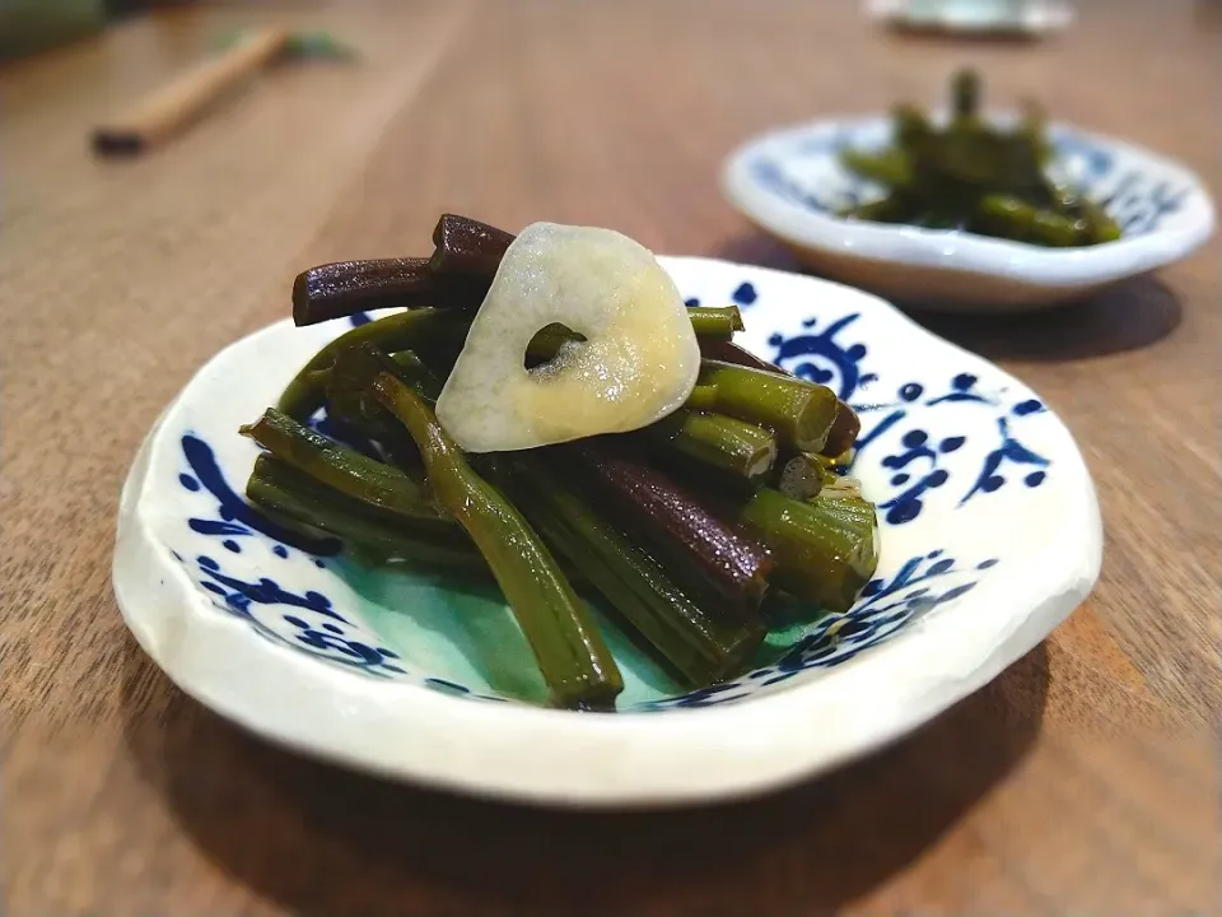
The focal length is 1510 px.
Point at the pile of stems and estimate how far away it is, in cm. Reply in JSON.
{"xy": [582, 496], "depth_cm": 17.5}
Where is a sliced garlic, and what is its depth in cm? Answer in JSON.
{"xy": [587, 371], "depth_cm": 16.9}
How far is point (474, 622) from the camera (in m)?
0.182
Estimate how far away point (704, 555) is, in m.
0.164
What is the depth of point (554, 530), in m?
0.175
